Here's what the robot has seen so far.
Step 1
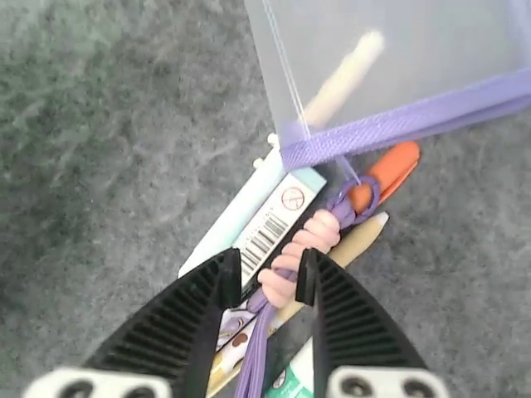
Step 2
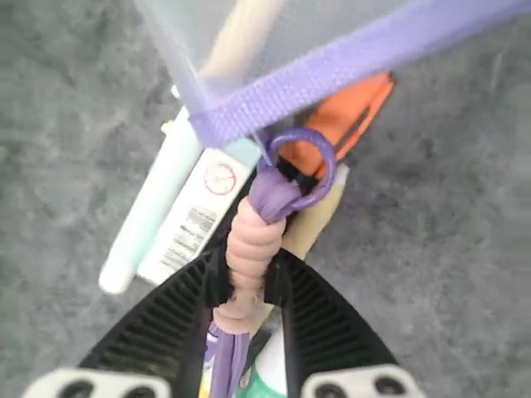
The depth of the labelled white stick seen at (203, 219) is 12.6 centimeters.
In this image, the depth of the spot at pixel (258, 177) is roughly 11.9 centimeters.
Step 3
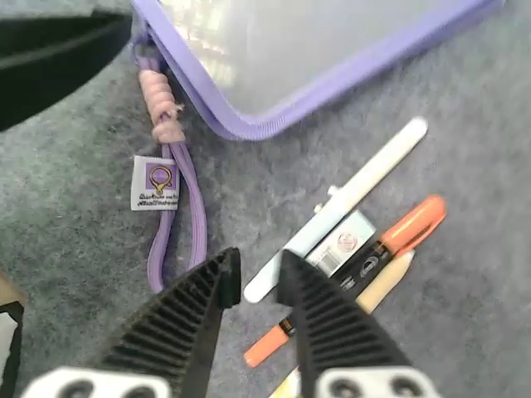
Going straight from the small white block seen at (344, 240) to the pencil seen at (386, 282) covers 3.4 centimeters.
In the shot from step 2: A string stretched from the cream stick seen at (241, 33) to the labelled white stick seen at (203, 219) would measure 6.1 centimeters.
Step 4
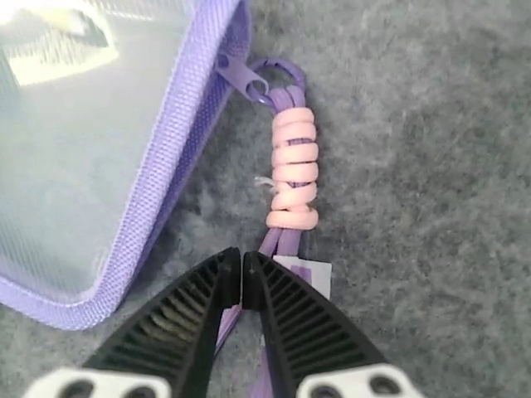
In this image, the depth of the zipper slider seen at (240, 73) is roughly 13.5 centimeters.
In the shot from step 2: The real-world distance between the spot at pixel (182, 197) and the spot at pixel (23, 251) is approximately 7.1 centimeters.
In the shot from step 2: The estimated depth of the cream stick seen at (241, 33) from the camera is 12.0 centimeters.
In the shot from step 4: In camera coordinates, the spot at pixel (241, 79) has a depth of 13.6 centimeters.
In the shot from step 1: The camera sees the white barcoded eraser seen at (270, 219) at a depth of 16.3 centimeters.
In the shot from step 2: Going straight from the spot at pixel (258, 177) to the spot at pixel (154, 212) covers 4.1 centimeters.
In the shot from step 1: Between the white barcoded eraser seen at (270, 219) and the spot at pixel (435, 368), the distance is 11.0 centimeters.
